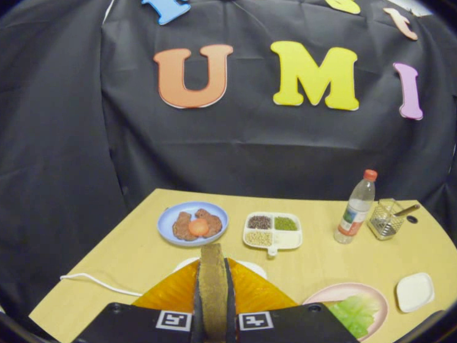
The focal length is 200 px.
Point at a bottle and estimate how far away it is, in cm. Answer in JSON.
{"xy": [361, 198], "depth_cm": 39.2}
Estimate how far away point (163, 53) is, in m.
0.64
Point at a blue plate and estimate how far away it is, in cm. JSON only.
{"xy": [190, 207], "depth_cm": 62.5}
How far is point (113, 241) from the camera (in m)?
0.47
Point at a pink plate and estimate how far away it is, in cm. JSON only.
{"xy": [334, 293], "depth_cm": 27.7}
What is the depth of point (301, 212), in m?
0.61
